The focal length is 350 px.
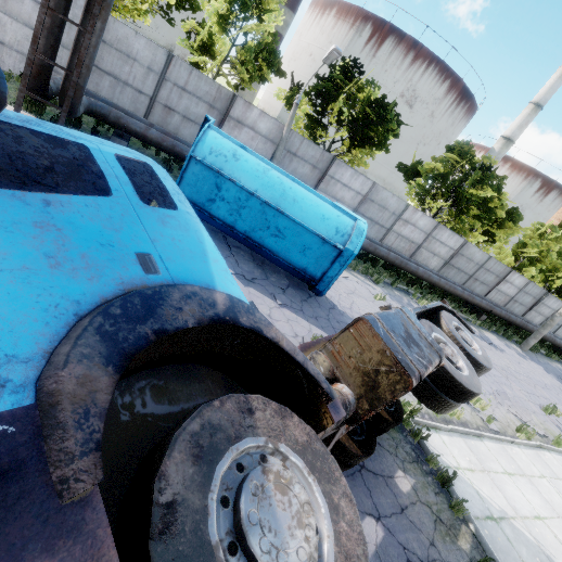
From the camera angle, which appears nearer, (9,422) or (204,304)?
(9,422)

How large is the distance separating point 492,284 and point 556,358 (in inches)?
290

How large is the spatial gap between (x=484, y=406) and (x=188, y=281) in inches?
483

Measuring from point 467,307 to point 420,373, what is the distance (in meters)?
23.9

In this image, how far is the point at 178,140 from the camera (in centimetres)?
1339

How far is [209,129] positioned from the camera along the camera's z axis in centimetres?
1012

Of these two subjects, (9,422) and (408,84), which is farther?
(408,84)

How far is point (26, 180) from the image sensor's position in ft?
9.52

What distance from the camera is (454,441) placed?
8956 mm

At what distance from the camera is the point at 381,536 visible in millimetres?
5463

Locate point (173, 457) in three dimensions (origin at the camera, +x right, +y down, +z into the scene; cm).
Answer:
(-48, 77, 156)

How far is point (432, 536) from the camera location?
6.03 metres

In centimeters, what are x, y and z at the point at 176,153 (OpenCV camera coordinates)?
(-392, -479, 1271)

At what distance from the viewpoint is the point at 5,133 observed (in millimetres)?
2527

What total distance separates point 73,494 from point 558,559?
33.5 ft

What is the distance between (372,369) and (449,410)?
2412 mm

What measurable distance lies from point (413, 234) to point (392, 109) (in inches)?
310

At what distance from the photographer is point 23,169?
2811mm

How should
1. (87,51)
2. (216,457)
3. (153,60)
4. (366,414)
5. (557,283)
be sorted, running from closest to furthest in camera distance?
(216,457), (366,414), (87,51), (153,60), (557,283)

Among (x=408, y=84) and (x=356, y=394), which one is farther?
(x=408, y=84)

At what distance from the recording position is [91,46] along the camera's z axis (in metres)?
8.90

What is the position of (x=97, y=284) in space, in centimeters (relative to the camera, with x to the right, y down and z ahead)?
(-96, 1, 179)

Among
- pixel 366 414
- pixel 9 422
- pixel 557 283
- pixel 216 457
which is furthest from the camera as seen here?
pixel 557 283
